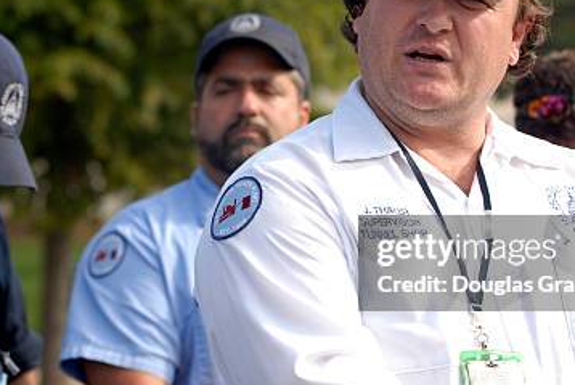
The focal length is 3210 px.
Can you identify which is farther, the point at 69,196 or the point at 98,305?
the point at 69,196

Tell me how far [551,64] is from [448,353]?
194 inches

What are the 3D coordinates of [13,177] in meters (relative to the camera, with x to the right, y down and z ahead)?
(-0.72, -0.04, 8.45)

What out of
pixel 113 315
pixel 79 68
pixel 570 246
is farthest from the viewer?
pixel 79 68

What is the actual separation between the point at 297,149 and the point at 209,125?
16.0ft

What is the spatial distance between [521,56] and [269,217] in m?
1.48

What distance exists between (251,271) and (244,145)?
5.05m

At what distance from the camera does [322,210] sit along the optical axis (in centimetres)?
644

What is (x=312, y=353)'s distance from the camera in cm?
605

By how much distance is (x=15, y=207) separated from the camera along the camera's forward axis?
2929 cm

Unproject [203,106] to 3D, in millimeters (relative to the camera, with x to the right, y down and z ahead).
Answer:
(-307, -312, 11683)

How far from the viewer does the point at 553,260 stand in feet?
22.1

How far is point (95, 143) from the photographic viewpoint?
29.4m

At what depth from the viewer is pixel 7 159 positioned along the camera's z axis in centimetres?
845

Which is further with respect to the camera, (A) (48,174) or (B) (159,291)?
(A) (48,174)

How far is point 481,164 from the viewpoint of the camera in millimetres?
6936

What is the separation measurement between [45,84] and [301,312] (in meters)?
21.5

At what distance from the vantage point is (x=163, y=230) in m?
10.8

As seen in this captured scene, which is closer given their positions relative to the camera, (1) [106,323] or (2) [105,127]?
(1) [106,323]

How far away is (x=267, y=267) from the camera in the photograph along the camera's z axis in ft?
20.6

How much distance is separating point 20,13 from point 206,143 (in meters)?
16.3

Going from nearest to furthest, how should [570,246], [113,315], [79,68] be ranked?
1. [570,246]
2. [113,315]
3. [79,68]

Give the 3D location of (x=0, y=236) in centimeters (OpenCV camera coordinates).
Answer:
(-98, 15, 1095)
